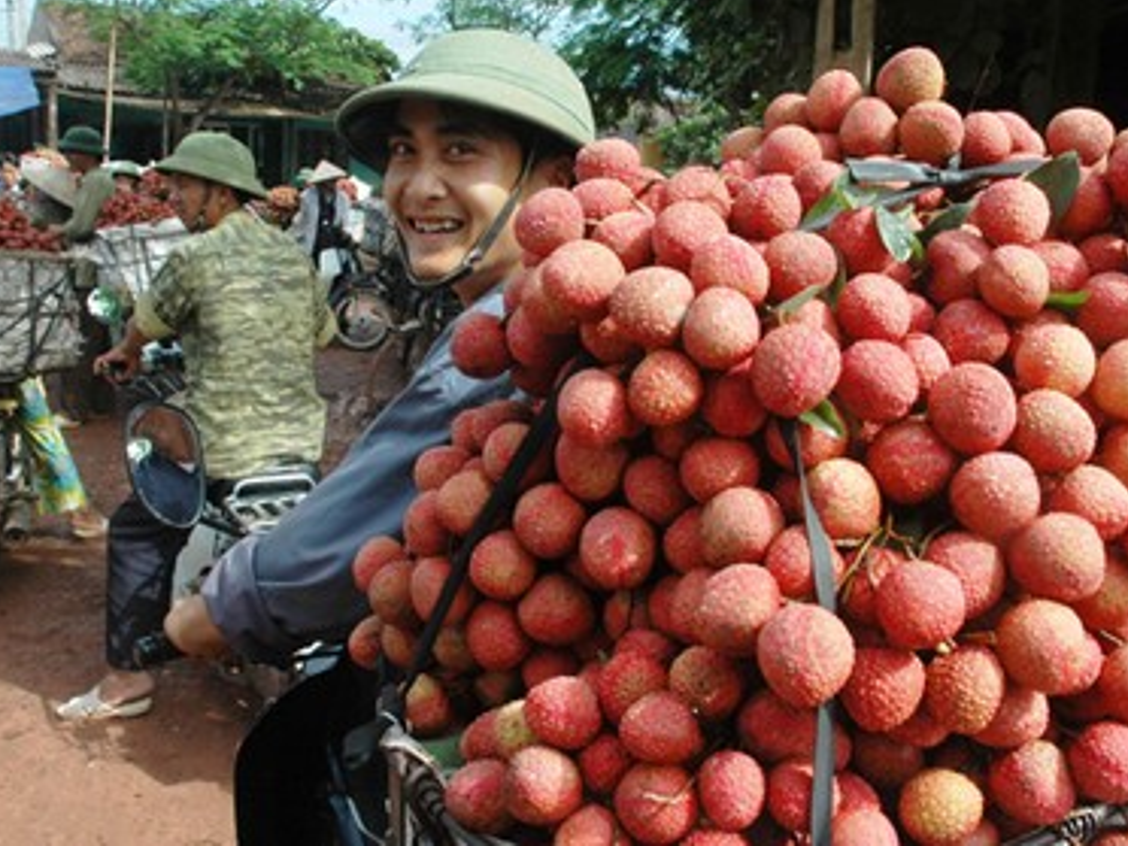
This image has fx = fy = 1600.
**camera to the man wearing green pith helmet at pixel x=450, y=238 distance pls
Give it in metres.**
2.31

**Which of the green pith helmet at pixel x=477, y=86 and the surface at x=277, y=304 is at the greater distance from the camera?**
surface at x=277, y=304

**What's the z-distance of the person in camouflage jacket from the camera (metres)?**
3.66

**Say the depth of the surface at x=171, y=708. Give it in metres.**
3.83

